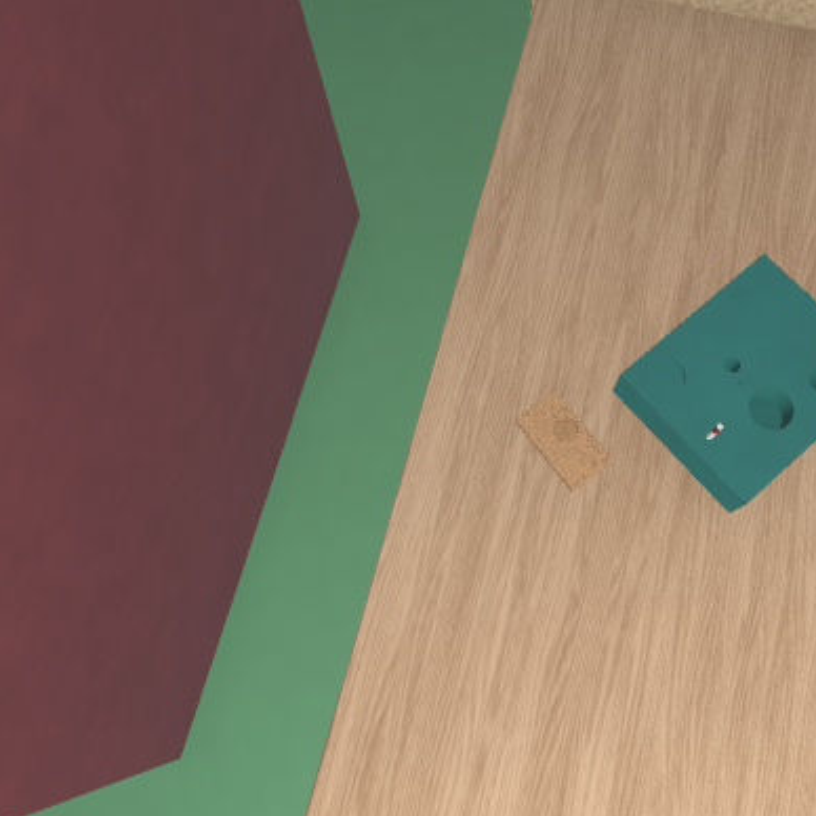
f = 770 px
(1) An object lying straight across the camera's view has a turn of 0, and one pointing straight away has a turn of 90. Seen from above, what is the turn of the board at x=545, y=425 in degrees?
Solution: 54 degrees
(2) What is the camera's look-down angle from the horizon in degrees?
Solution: 72 degrees
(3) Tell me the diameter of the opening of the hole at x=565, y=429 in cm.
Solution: 2.6 centimeters
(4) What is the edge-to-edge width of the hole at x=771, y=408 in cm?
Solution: 4.3 centimeters
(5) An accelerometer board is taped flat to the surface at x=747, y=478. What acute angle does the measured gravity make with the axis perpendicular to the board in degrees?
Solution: 0 degrees
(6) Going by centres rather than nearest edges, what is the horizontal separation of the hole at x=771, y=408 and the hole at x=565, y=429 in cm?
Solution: 19.4 centimeters
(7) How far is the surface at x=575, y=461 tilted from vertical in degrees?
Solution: 90 degrees
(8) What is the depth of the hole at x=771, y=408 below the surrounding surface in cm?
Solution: 3.0 centimeters
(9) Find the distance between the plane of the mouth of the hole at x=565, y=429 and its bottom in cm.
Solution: 0.9 centimeters
